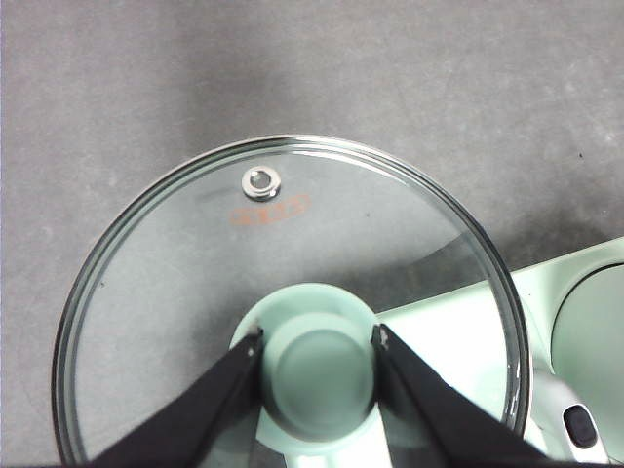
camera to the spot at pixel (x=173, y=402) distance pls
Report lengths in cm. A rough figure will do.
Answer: about 8 cm
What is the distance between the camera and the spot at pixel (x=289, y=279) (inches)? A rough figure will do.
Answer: about 15 in
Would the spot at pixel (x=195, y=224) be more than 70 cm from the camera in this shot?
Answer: no
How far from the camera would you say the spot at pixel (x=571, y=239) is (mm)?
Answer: about 419 mm
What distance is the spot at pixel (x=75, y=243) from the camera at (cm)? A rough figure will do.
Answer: about 37 cm
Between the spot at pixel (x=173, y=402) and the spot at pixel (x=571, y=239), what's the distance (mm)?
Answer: about 428 mm
